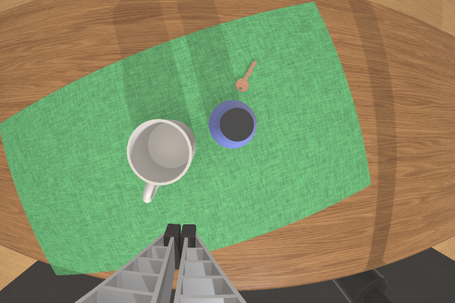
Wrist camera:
How far should I advance the hand so its fingertips are level with the bottle (inches)? Round it.
4

As viewed from the wrist camera, by how much is the key above or below the gripper's line (inches)? Round it.
up 5

side-to-side offset of the key from fingertips
Measure in inches. Round it.
right 3

gripper to the mug move?? left right up down fwd back
Measure in inches. Round it.
left 2; up 1; forward 8

How far in the gripper's pointing direction does the key lie beyond the fingertips (inches)? Round it.
8

How far left or right of the fingertips is the surface at (40, 186) (inches)? Round it.
left 11

